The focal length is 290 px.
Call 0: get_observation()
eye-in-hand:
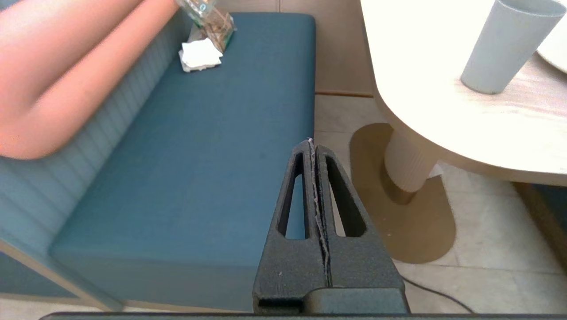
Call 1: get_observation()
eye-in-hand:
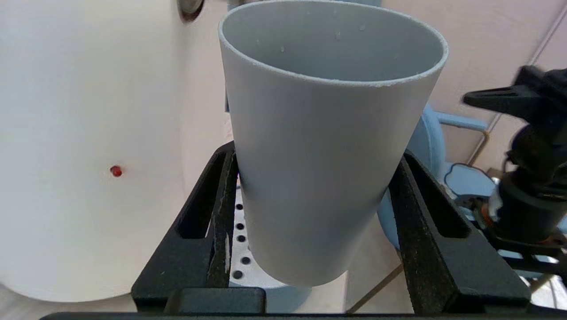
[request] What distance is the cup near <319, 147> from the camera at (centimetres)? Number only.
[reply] 8.7
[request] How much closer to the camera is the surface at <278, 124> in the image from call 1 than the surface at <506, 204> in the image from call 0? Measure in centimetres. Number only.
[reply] 110.3
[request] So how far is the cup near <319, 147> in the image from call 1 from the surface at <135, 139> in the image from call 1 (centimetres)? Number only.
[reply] 14.6
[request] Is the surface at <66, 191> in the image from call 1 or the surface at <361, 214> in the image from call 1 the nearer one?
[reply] surface at <361, 214> in the image from call 1
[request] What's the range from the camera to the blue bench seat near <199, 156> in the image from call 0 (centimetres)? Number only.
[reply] 73.9
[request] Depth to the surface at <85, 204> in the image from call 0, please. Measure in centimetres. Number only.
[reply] 64.9
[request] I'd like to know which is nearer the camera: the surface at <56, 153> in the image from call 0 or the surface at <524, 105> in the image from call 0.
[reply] surface at <524, 105> in the image from call 0
